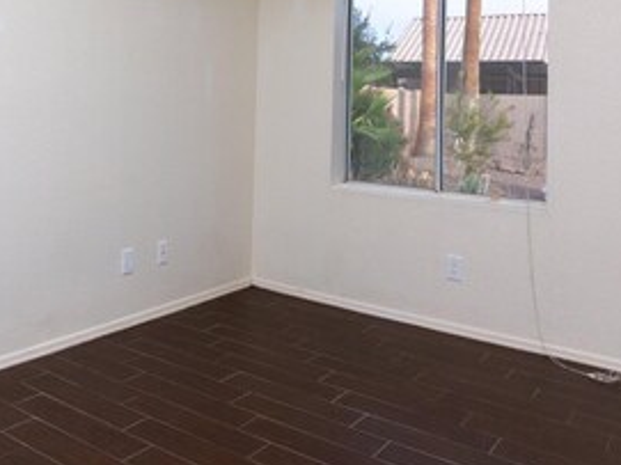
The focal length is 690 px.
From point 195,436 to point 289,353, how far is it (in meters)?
0.93

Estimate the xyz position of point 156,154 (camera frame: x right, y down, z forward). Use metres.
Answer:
(-0.83, -0.42, 3.57)

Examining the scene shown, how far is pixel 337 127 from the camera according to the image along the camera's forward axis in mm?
4104

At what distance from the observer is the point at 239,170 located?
4.23m

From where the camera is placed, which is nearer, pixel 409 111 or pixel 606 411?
pixel 606 411

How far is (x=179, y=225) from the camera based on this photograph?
12.5 feet

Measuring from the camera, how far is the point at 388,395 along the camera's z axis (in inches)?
118

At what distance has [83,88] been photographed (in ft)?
10.1

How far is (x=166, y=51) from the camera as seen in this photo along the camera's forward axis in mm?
3526

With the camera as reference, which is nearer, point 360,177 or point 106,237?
point 106,237

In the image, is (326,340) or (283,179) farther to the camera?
(283,179)

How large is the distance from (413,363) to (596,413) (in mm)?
738

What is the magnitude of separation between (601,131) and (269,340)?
1831mm

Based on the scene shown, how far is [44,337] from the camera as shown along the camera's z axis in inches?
121

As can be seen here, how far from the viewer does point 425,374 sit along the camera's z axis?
3.25 metres

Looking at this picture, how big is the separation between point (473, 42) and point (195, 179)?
1.67 m

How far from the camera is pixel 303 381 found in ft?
10.0

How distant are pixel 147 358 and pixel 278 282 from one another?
136cm

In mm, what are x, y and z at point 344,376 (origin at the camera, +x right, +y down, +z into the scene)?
(124, 608, 3151)

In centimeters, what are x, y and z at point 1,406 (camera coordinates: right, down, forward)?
(-118, 66, 255)

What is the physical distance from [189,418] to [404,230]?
1.75 metres

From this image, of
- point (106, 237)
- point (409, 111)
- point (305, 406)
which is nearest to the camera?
point (305, 406)

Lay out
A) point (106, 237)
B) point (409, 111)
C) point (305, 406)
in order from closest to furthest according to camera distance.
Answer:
point (305, 406)
point (106, 237)
point (409, 111)
